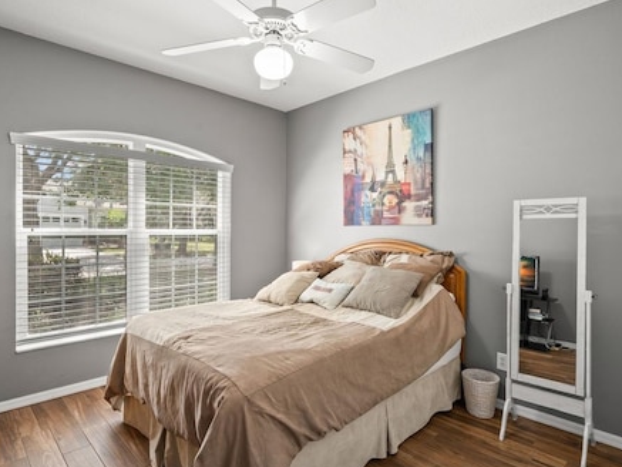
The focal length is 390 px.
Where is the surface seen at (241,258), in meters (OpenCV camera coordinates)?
(-0.76, 0.27, 4.30)

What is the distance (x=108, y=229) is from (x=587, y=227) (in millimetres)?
3612

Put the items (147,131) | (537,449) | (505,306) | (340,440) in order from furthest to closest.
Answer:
(147,131) > (505,306) > (537,449) > (340,440)

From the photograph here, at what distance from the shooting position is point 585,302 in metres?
2.30

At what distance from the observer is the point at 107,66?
331cm

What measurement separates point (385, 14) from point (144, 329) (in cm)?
256

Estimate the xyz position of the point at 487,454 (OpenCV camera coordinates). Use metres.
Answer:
(1.04, 1.31, 2.32)

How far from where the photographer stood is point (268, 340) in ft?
7.09

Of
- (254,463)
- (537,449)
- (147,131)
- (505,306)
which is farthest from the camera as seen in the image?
(147,131)

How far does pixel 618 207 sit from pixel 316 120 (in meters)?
2.88

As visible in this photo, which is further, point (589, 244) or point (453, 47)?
point (453, 47)

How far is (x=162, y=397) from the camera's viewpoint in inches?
79.2

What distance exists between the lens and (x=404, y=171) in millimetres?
3519

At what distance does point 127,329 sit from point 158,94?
85.8 inches

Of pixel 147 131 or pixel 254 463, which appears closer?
pixel 254 463

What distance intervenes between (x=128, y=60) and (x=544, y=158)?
3363 millimetres

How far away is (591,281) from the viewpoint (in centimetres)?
252

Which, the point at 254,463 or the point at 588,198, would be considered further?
the point at 588,198

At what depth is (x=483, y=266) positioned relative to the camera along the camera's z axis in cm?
303

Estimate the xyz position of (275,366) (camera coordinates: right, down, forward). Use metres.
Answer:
(-0.16, 0.62, 1.82)

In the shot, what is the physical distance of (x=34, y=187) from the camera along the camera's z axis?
302 centimetres

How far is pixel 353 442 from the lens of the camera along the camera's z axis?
6.78 feet

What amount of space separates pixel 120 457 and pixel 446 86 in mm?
3494
